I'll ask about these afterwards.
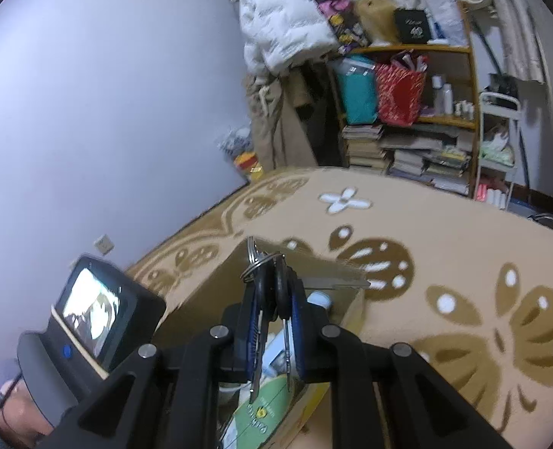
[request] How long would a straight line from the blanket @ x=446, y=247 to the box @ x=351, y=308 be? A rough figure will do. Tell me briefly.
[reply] Straight line: 243 millimeters.
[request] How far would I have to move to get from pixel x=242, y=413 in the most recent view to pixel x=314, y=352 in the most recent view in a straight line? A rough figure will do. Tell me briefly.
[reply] Approximately 184 millimeters.
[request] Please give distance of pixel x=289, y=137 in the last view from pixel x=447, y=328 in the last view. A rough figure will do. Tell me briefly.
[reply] Around 1147 millimeters.
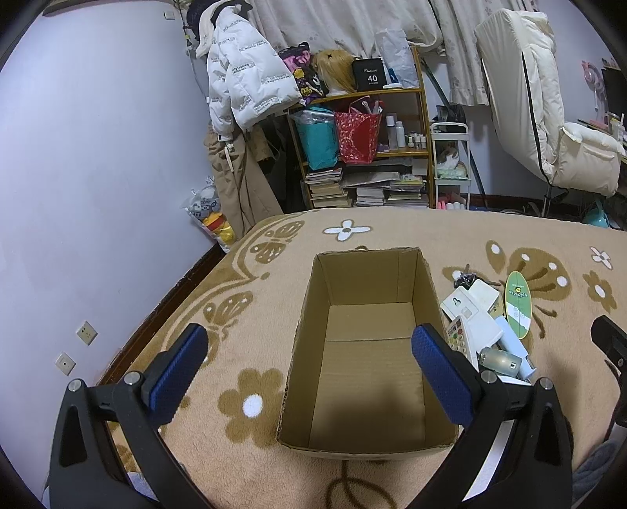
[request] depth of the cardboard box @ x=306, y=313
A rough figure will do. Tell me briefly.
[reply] I'd estimate 264 millimeters.
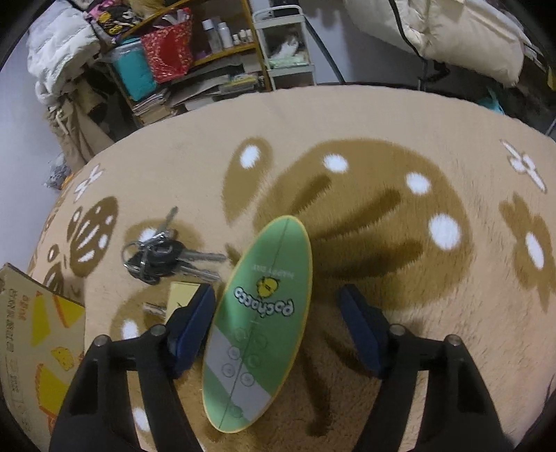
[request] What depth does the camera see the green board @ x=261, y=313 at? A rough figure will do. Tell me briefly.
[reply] Around 115 millimeters.
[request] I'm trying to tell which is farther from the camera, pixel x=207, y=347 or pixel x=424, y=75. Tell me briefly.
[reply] Pixel x=424, y=75 is deeper.
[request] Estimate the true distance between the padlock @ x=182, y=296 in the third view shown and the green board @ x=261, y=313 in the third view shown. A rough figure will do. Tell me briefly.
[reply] About 56 millimeters.
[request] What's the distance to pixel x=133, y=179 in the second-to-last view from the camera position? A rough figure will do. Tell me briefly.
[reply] 925 millimeters from the camera.
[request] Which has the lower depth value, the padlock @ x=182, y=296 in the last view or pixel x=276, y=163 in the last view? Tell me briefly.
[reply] The padlock @ x=182, y=296 in the last view is nearer.
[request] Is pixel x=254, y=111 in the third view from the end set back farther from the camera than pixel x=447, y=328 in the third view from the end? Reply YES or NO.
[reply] YES.
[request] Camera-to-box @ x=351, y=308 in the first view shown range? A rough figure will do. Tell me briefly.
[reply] I'd estimate 168 millimeters.
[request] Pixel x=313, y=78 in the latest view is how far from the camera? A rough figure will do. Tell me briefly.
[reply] Its depth is about 919 millimeters.
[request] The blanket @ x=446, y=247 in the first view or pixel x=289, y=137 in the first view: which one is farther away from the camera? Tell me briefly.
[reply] Pixel x=289, y=137 in the first view, it's more distant.
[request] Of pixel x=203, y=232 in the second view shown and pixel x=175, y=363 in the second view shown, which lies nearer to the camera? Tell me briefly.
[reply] That would be pixel x=175, y=363 in the second view shown.
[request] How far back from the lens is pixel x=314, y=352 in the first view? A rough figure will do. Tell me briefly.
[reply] Looks like 70 millimeters.
